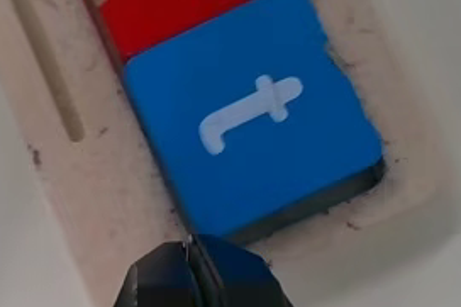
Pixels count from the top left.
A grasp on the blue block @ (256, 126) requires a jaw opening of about 3.1 cm.
